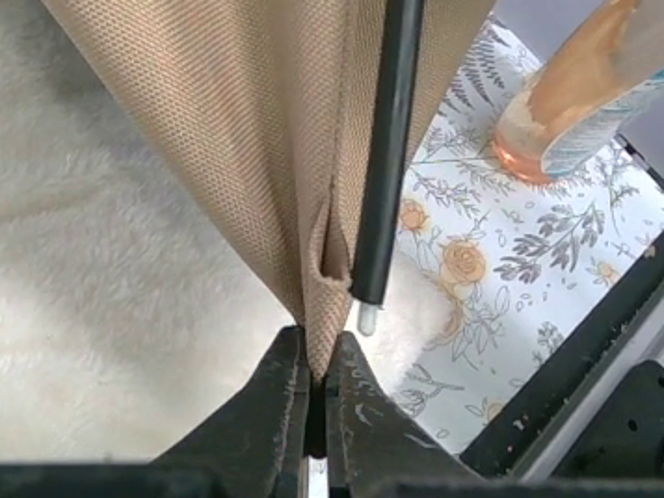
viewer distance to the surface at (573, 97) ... 40 cm
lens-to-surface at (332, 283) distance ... 12 cm
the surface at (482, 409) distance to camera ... 37 cm
